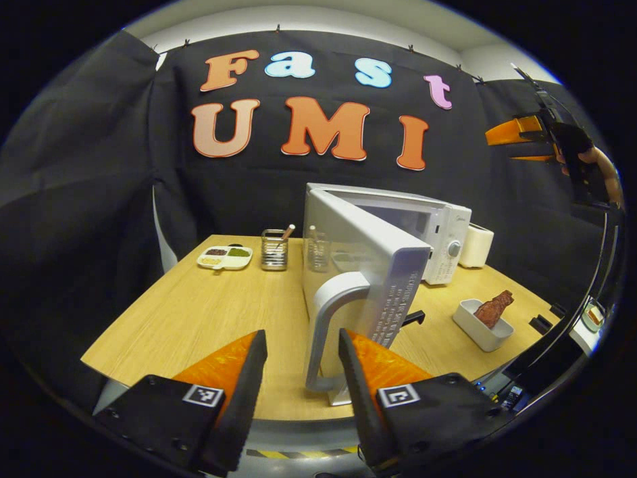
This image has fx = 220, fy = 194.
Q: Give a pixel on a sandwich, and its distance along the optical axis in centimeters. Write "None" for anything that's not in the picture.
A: None
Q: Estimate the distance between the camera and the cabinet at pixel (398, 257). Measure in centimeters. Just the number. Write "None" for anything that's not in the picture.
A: None
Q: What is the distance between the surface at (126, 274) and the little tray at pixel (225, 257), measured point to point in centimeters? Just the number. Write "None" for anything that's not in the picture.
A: 52.5
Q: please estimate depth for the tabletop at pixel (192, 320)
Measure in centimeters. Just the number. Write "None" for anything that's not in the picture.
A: 33.0
